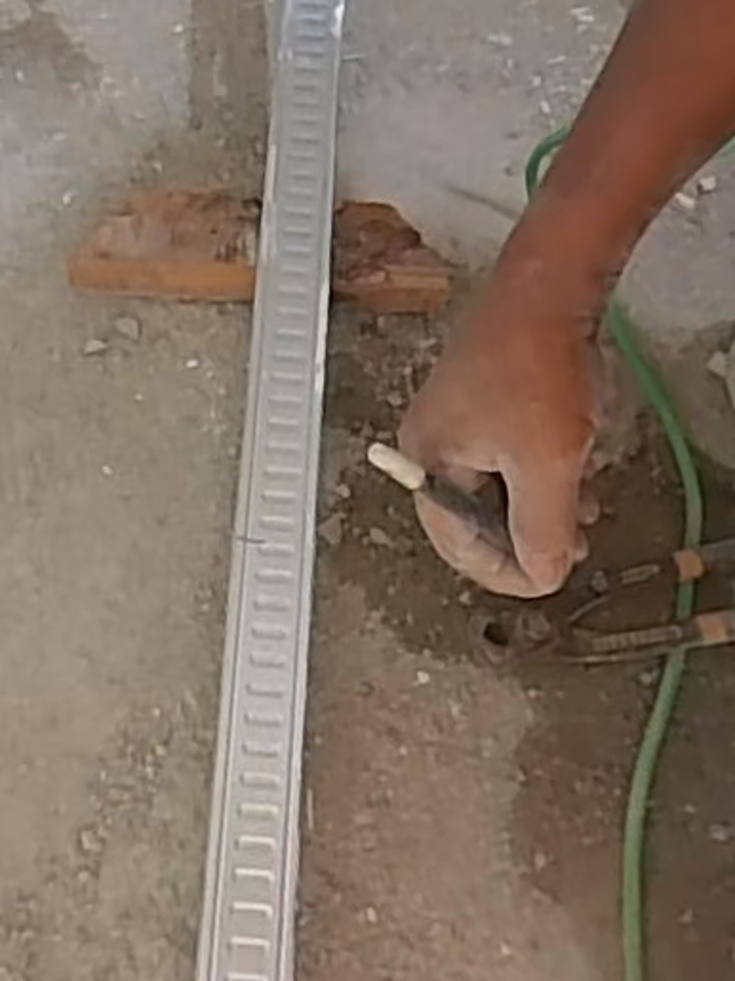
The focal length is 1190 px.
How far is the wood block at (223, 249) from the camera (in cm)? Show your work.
Edges: (72, 252), (453, 278)
True span ≈ 20.4 cm
Span in pixels = √((453 − 72)² + (278 − 252)²) = 382 px
Depth = focal length × true span ÷ span in pixels = 1190 × 20.4 ÷ 382 = 63.5 cm
